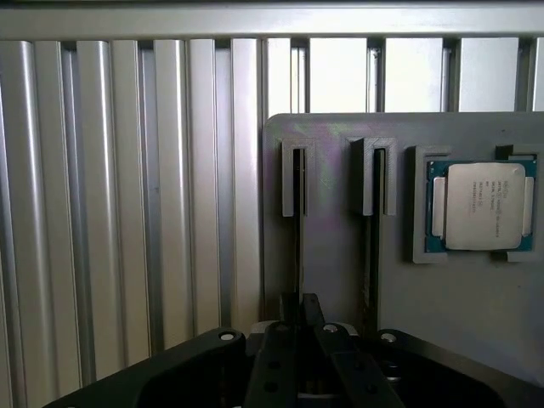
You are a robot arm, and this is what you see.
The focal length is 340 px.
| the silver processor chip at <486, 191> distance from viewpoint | 16 cm |
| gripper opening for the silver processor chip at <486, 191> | 4 cm |
